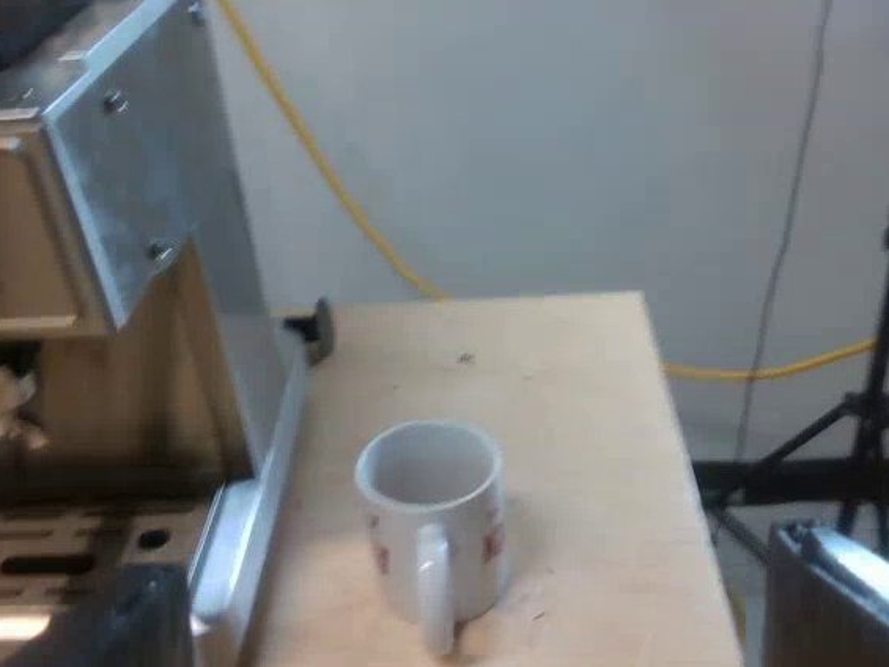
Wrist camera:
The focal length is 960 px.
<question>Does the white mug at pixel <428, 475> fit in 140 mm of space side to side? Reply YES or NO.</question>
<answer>YES</answer>
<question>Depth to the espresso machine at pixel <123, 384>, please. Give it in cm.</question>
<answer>56.7 cm</answer>
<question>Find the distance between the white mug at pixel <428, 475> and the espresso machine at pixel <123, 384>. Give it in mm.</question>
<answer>188 mm</answer>
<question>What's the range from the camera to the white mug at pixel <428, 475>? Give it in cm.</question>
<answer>58.8 cm</answer>
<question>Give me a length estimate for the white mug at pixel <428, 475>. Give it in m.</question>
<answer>0.136 m</answer>
